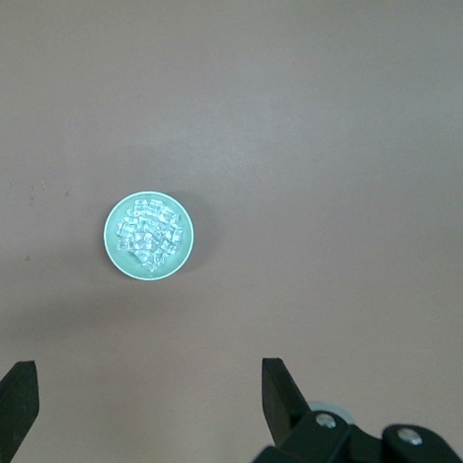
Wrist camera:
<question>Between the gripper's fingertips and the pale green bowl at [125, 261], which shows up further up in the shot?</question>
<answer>The pale green bowl at [125, 261].</answer>
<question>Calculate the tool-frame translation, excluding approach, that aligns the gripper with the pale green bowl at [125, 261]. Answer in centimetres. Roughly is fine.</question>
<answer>Left by 6 centimetres, down by 4 centimetres.</answer>
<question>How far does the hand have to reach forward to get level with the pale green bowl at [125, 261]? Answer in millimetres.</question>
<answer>433 millimetres.</answer>
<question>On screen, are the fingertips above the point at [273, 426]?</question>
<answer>Yes.</answer>
